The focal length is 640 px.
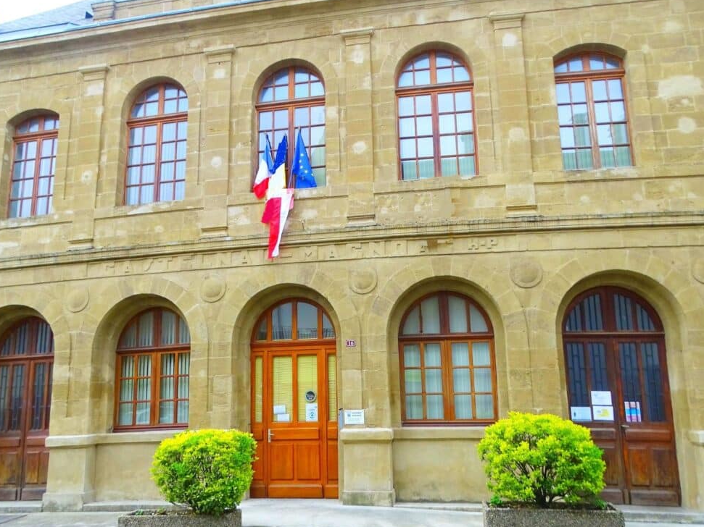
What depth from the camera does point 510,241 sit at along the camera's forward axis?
32.7 feet

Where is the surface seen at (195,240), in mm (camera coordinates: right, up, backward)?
(-2639, 384, -10653)

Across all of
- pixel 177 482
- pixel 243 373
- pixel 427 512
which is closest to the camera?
pixel 177 482

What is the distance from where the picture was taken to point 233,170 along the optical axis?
11.0m

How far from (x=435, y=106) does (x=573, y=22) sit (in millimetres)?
2593

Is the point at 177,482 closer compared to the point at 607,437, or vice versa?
the point at 177,482

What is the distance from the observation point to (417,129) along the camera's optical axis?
11.0m

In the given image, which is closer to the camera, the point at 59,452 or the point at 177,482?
the point at 177,482

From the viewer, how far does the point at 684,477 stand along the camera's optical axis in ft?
30.5

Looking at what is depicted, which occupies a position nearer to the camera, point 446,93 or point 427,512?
point 427,512

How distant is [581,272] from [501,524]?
446 centimetres

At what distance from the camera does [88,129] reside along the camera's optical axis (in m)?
11.7

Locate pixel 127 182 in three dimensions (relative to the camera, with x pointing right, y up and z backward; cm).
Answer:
(-414, 151, -1168)

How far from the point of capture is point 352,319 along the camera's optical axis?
10.0 meters

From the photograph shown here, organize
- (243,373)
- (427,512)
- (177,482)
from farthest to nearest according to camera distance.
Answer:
(243,373) → (427,512) → (177,482)

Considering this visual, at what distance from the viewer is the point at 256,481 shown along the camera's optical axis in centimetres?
1015

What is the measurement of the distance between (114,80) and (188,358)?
17.8 ft

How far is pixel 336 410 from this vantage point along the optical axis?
33.5ft

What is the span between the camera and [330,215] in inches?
414

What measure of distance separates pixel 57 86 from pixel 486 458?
10.3 meters

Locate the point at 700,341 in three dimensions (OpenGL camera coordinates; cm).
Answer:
(506, -113, -935)

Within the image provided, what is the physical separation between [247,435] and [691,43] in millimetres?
9147

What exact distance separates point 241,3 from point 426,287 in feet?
19.7
